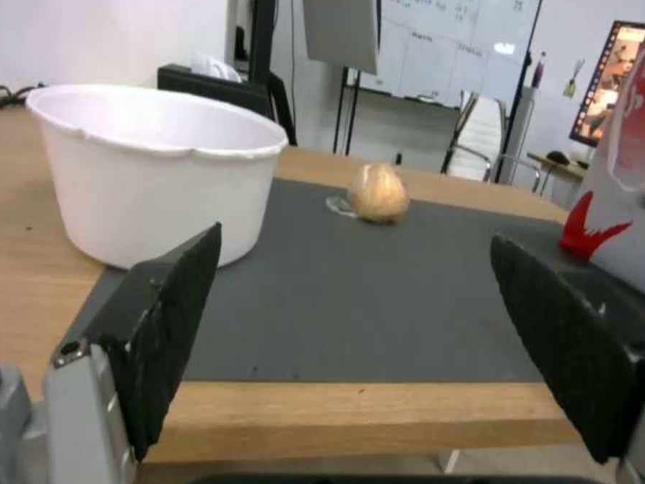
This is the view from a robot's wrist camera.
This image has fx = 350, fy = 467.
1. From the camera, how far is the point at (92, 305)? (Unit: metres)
0.266 m
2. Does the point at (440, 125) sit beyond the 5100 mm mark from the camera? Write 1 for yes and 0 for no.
0
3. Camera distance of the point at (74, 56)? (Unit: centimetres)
68.7 cm
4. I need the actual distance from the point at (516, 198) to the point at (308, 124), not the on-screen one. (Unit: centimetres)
231.2 cm
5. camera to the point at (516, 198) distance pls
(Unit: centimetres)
86.6 cm
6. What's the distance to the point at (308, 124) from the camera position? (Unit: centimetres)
299.7 cm
